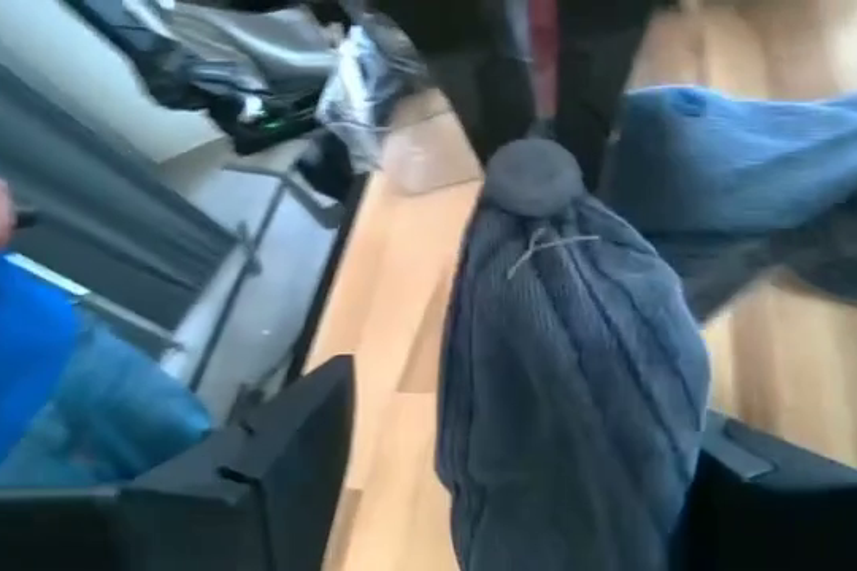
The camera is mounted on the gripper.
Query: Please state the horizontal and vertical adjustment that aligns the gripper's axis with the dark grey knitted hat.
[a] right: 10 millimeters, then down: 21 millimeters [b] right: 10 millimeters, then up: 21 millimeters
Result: b
